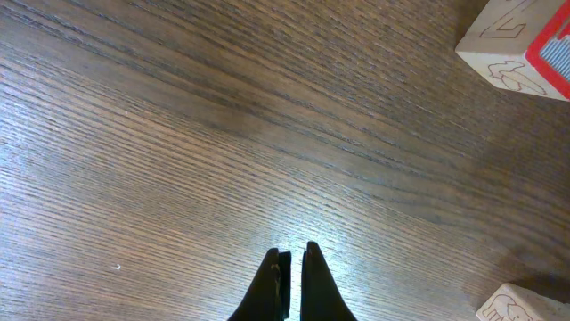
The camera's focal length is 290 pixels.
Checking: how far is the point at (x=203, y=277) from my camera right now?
0.144 m
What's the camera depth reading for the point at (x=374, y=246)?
0.152 m
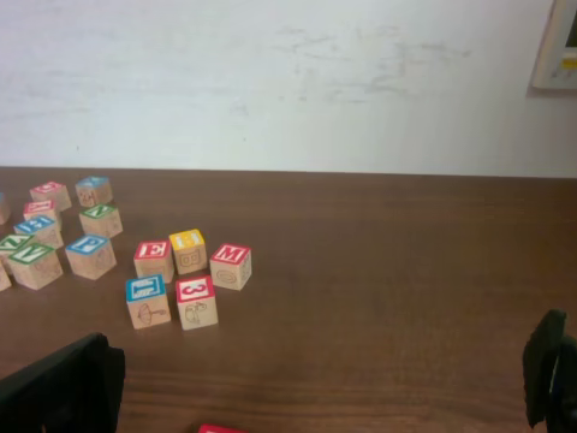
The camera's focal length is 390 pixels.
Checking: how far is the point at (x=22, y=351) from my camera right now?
0.313 m
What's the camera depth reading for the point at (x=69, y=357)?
0.077 m
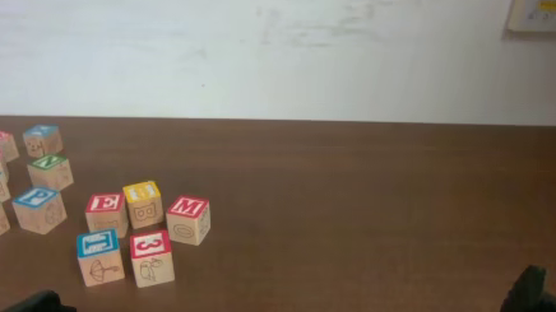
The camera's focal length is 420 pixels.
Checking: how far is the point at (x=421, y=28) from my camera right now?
0.575 m
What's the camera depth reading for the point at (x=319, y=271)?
0.346 m
